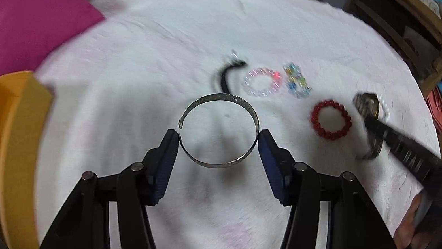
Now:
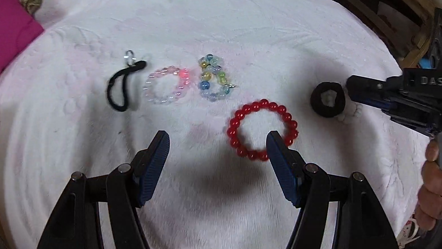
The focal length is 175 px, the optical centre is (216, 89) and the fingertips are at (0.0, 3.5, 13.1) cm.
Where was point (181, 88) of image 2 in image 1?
[274, 85]
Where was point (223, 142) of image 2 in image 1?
[309, 126]
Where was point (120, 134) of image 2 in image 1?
[226, 117]
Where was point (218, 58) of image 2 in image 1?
[297, 66]
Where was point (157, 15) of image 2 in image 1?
[236, 23]
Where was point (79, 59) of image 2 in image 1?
[171, 50]
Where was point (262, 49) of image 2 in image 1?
[324, 64]
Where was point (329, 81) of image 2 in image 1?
[369, 92]
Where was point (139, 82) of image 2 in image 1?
[237, 77]
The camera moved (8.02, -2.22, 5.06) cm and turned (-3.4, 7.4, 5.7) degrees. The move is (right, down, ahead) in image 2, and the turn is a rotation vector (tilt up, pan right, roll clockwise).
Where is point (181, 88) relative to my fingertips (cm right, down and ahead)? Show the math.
Match in image 1: (274, 85)
Lens distortion: small
Corrected for the turn = (274, 85) rotated by (3.4, -7.4, -5.7) degrees = (249, 70)
Shift in x = 249 − 181 = 68 px
Pixels from centre = 249 − 216 = 33 px
Depth = (focal length × move right − pixels from centre × move ahead) ÷ shift = (175 × 8.02 − 33 × 5.06) ÷ 68 = (1403.5 − 166.98) ÷ 68 = 1236.52 ÷ 68 = 18.2 cm
Right of the camera = (x − centre x) × depth ÷ focal length = (181 − 216) × 18.2 ÷ 175 = -3.6 cm
Down from the camera = (y − centre y) × depth ÷ focal length = (88 − 89) × 18.2 ÷ 175 = -0.1 cm
Offset = (right, down, depth) − fingertips = (-3.6, -0.1, 18.2) − (0.0, 3.5, 13.1) = (-3.6, -3.6, 5.1) cm
Is that point where the fingertips would close? no
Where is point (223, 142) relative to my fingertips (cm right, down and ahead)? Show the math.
Match in image 1: (309, 126)
Lens distortion: too large to triangulate
Depth by eye ≈ 14.4 cm
Right of the camera = (x − centre x) × depth ÷ focal length = (223 − 216) × 14.4 ÷ 175 = 0.6 cm
Down from the camera = (y − centre y) × depth ÷ focal length = (142 − 89) × 14.4 ÷ 175 = 4.4 cm
Offset = (right, down, depth) − fingertips = (0.6, 4.4, 14.4) − (0.0, 3.5, 13.1) = (0.6, 0.9, 1.3) cm
Is that point where the fingertips would close? maybe
